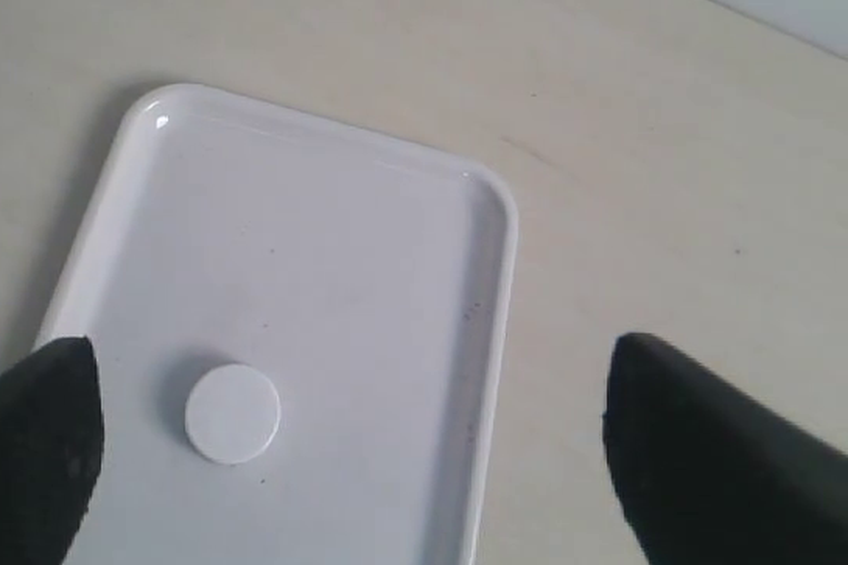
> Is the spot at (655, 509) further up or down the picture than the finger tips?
down
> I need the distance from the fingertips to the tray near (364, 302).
approximately 229 millimeters
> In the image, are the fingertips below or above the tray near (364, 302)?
below
